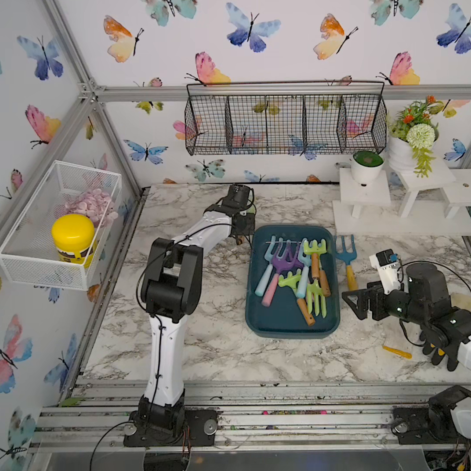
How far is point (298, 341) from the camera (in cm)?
88.5
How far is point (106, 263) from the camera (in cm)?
108.1
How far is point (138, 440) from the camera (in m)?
0.737
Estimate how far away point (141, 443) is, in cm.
73.8
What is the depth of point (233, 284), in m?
0.990
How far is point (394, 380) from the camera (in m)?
0.822
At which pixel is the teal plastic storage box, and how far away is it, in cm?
(302, 301), 92.3 cm
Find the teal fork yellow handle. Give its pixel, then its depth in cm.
(351, 277), 98.4 cm
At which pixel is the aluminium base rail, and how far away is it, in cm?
(336, 416), 78.0 cm
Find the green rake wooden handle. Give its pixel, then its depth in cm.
(313, 248), 104.5 cm
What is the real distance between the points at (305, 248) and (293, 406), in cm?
44.1
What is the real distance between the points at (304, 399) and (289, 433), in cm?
9.0
